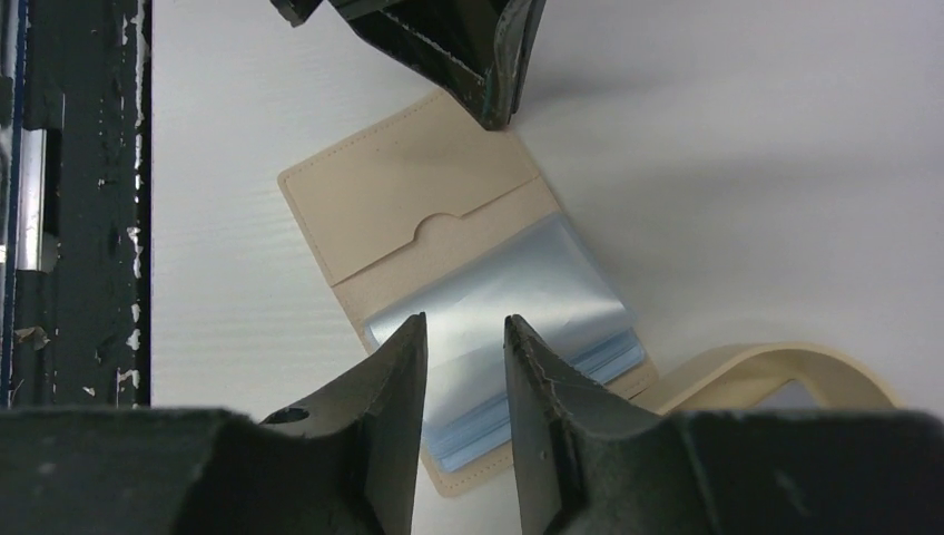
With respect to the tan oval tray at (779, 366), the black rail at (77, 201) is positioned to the left in the frame.
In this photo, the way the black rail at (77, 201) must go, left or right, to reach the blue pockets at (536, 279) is right.
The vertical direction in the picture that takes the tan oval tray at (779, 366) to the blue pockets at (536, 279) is up.
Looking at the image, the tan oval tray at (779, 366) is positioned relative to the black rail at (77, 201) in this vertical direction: down.
